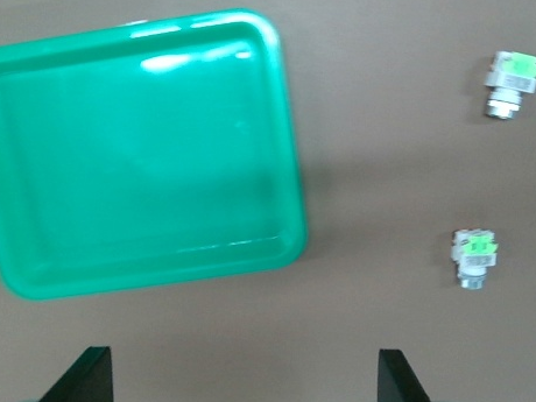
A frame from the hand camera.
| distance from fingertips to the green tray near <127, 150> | 36.6 centimeters. |
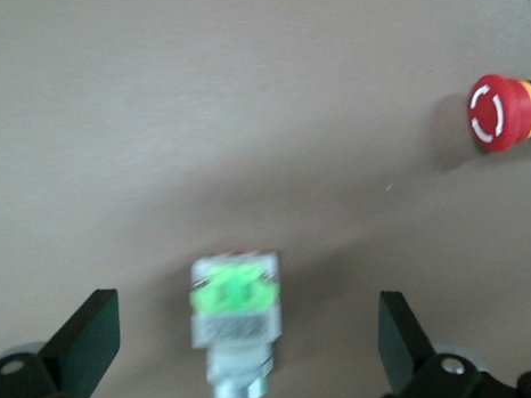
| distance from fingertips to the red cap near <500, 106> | 15.0 centimeters. |
